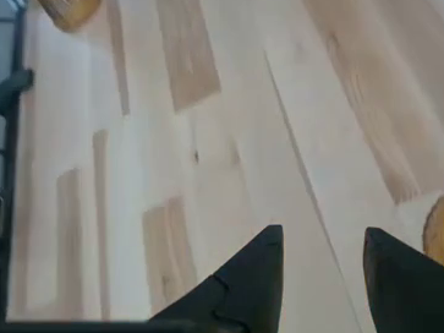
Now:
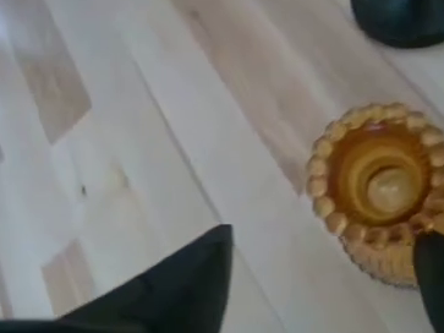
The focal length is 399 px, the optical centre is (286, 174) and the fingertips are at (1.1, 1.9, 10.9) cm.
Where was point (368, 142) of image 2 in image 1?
out of view
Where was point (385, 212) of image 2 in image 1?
out of view
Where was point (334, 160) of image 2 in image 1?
out of view
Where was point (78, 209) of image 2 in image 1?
[188, 172]
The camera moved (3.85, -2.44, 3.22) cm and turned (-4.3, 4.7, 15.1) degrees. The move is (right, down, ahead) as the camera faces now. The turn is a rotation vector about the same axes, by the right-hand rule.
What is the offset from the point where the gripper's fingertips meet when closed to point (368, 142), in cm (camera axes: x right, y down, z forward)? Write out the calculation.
Same point in image 1: out of view, so can't triangulate
Depth ≈ 11.1 cm
Right of the camera = (x − centre x) × depth ÷ focal length = (368 − 286) × 11.1 ÷ 399 = 2.3 cm
Down from the camera = (y − centre y) × depth ÷ focal length = (142 − 174) × 11.1 ÷ 399 = -0.9 cm
Offset = (right, down, depth) − fingertips = (2.3, -0.9, 11.1) − (1.1, 1.9, 10.9) = (1.2, -2.8, 0.2) cm
Is that point where the fingertips would close? no
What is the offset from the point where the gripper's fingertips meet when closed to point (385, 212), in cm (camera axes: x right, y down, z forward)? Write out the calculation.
Same point in image 1: out of view, so can't triangulate
Depth ≈ 10.9 cm
Right of the camera = (x − centre x) × depth ÷ focal length = (385 − 286) × 10.9 ÷ 399 = 2.7 cm
Down from the camera = (y − centre y) × depth ÷ focal length = (212 − 174) × 10.9 ÷ 399 = 1.0 cm
Offset = (right, down, depth) − fingertips = (2.7, 1.0, 10.9) − (1.1, 1.9, 10.9) = (1.6, -0.9, 0.0) cm
Is that point where the fingertips would close? yes
